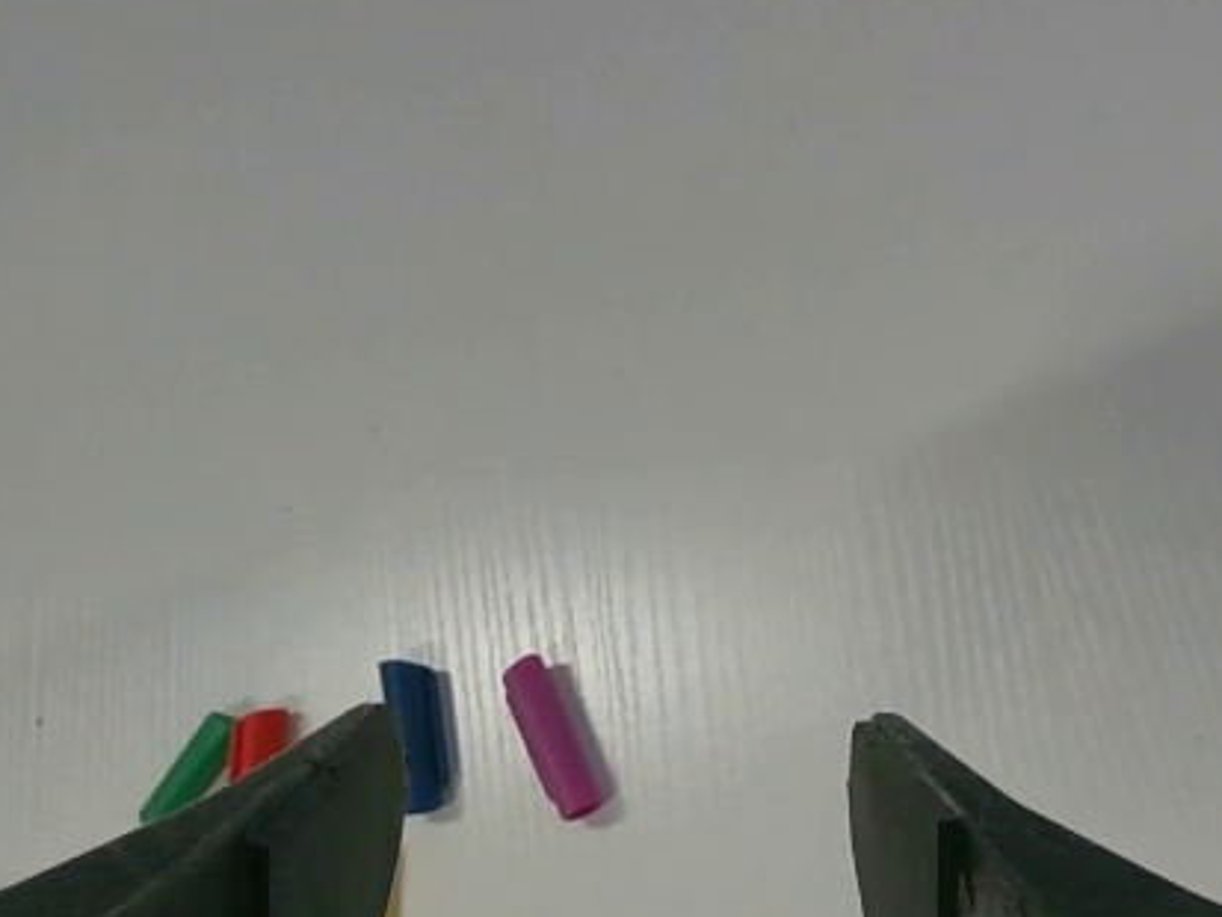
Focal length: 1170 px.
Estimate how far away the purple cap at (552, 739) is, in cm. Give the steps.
Physical size ~ 4.2 cm
Endpoints: (519, 662), (584, 814)
Size in pixels = sqrt((584 - 519)**2 + (814 - 662)**2) = 165 px
Distance from the camera = focal length * physical size / size in pixels = 1170 * 4.2 / 165 = 29.8 cm
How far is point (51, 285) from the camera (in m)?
0.433
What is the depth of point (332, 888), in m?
0.122
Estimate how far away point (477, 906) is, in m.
0.297
